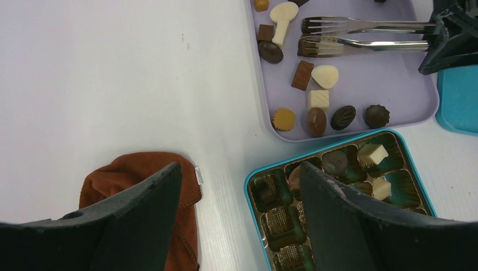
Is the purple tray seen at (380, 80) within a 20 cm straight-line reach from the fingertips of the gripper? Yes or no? no
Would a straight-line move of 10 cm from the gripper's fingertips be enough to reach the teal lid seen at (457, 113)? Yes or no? no
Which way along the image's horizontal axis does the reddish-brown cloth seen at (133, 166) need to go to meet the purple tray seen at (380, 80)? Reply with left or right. right
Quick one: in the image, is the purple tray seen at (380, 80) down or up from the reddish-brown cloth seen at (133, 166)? up
